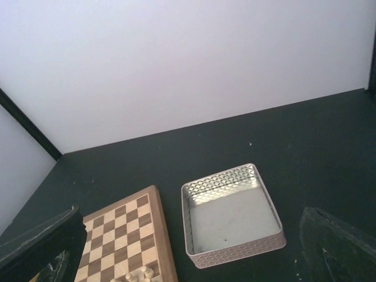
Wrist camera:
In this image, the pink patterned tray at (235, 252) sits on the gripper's right.
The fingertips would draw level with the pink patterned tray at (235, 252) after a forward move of 200 mm.
